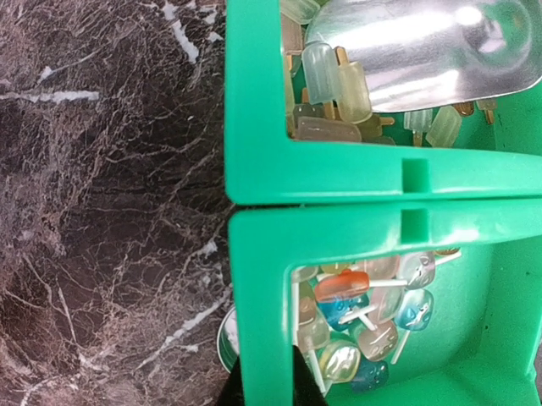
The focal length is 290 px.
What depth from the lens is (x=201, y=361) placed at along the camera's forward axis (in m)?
0.169

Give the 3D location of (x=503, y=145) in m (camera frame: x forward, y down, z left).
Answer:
(0.127, -0.034, -0.140)

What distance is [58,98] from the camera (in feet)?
0.411

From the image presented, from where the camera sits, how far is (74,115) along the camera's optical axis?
0.129 metres

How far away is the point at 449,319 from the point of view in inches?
5.75

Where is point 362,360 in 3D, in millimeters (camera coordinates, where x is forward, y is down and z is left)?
(133, 83, -53)

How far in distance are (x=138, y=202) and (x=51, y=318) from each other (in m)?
0.116

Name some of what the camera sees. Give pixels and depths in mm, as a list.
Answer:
- green bin [258,279]: 50 mm
- metal scoop [423,42]: 104 mm

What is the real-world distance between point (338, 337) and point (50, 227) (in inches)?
6.76

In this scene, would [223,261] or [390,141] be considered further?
[223,261]

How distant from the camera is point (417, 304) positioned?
139 millimetres

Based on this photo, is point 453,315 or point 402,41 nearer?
point 402,41

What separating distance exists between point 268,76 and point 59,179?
14.5 cm

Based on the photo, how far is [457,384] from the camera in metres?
0.126

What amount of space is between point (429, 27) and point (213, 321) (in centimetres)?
19.4

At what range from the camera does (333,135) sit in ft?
0.397

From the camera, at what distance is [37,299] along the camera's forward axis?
15.1 cm
